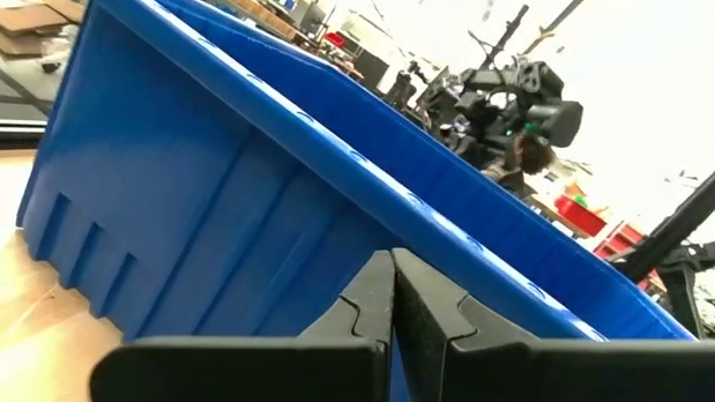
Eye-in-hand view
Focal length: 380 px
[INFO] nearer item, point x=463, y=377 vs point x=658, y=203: point x=463, y=377
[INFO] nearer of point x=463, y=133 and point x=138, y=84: point x=138, y=84
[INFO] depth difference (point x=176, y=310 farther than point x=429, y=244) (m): 0.07
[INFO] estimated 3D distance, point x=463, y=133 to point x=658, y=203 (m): 4.50
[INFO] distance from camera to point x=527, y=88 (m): 0.62
